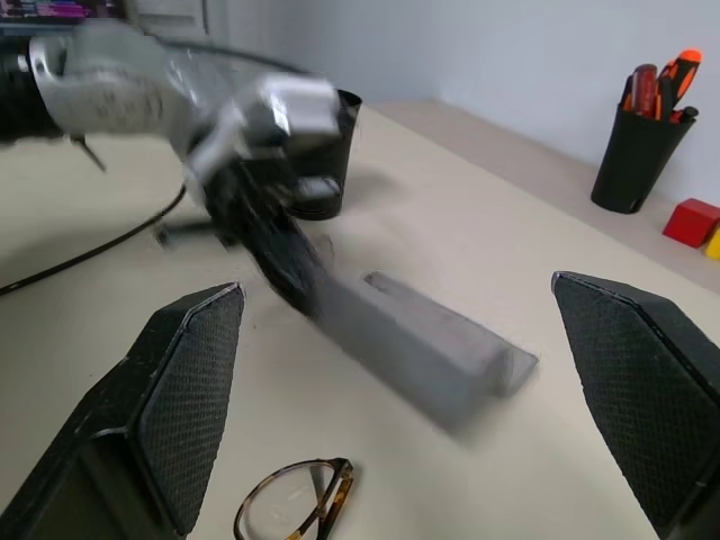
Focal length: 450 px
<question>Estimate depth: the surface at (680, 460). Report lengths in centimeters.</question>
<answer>Looking through the camera, the surface at (680, 460) is about 6.3 centimeters away.</answer>
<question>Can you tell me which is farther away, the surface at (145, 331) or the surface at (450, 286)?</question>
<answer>Between the surface at (450, 286) and the surface at (145, 331), the one that lies farther from the camera is the surface at (450, 286).</answer>
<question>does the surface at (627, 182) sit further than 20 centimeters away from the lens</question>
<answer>yes</answer>
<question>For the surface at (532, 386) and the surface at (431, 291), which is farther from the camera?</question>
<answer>Comparing how far the surface at (532, 386) and the surface at (431, 291) are from the camera, the farther is the surface at (431, 291).</answer>
